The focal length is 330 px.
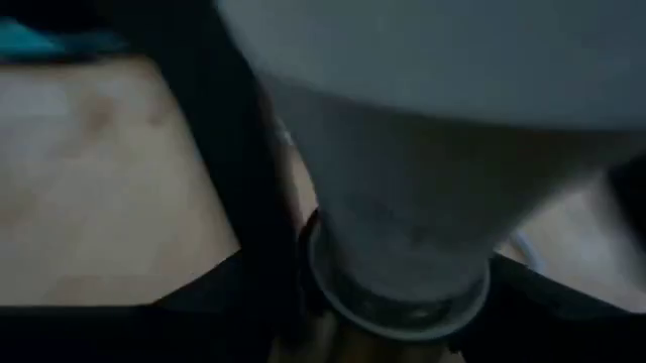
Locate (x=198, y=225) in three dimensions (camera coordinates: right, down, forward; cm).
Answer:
(-6.8, 2.3, 17.7)

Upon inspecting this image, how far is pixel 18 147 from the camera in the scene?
0.230 meters

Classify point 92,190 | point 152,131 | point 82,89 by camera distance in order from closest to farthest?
point 92,190 < point 152,131 < point 82,89

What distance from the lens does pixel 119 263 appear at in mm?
158

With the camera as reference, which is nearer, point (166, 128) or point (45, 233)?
point (45, 233)

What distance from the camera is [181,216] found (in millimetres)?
181

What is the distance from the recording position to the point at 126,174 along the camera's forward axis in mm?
208

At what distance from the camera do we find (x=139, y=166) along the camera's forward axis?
0.214 metres

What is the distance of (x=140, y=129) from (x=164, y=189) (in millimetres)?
77

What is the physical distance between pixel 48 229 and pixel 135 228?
47 millimetres

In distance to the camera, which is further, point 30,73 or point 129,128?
point 30,73

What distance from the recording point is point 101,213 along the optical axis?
183mm

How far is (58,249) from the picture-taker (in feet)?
0.540

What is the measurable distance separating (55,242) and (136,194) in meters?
0.045

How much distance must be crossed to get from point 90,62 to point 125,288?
0.300 metres

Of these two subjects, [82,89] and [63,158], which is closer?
[63,158]

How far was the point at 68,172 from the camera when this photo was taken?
0.686 ft

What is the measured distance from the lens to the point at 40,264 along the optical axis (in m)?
0.158

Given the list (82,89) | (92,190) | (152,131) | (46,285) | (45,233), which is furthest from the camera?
(82,89)

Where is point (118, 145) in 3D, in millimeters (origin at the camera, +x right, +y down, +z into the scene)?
(-145, -27, 231)

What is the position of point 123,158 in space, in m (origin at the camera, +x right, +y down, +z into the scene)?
(-0.135, -0.017, 0.220)

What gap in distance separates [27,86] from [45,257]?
23.0 cm
